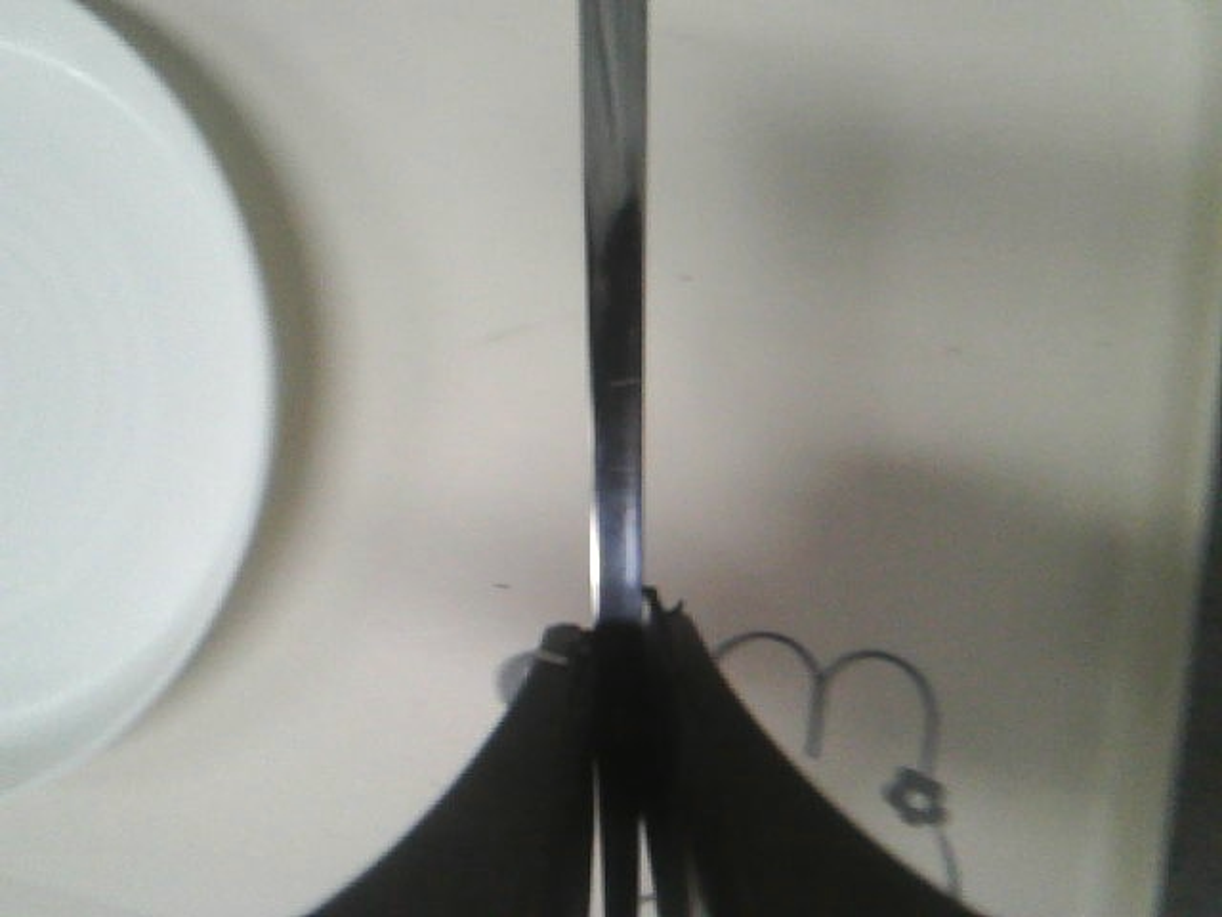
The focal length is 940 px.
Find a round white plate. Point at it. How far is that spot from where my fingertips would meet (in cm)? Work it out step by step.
Where the fingertips would meet: pixel (629, 694), depth: about 11.7 cm
Round white plate: pixel (134, 342), depth: about 20.6 cm
Ahead = object depth - fingertip depth = 20.6 - 11.7 = 8.9 cm
Right of the fingertips: about -10.5 cm
Down from the fingertips: about -5.2 cm
Total distance = sqrt(ahead^2 + right^2 + down^2) = sqrt(8.9^2 + (-10.5)^2 + (-5.2)^2) = 14.7 cm
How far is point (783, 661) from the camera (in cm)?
19.3
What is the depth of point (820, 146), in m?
0.19
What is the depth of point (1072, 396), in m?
0.19
